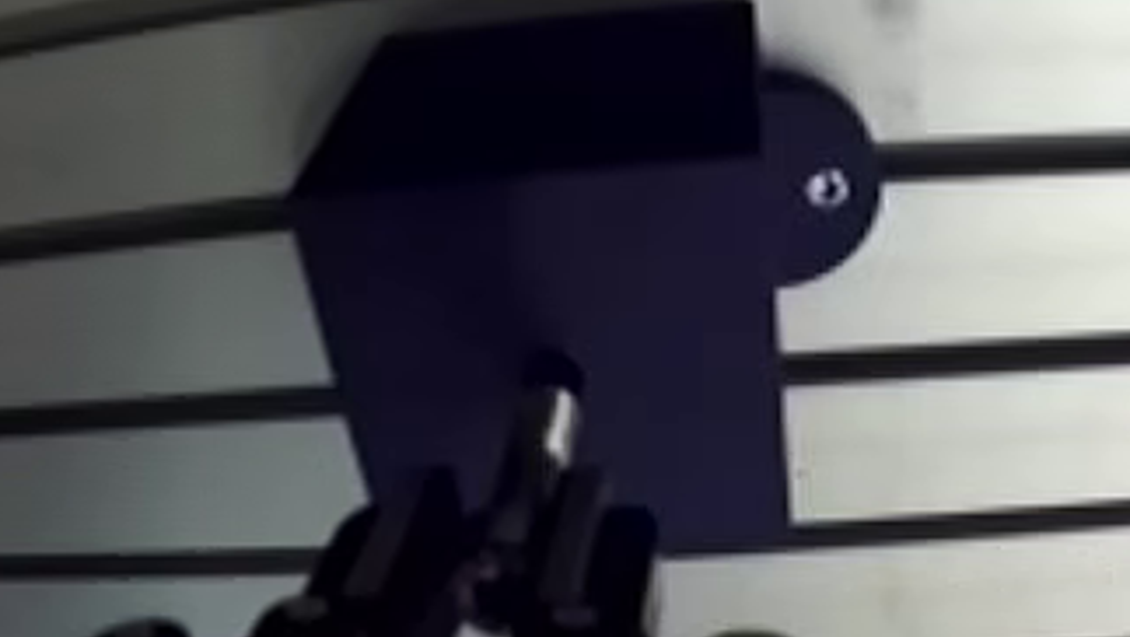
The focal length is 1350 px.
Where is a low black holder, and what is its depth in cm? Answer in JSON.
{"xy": [575, 187], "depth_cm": 19.8}
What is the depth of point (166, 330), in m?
0.29
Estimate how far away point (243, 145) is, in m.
0.27
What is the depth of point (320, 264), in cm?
20.2
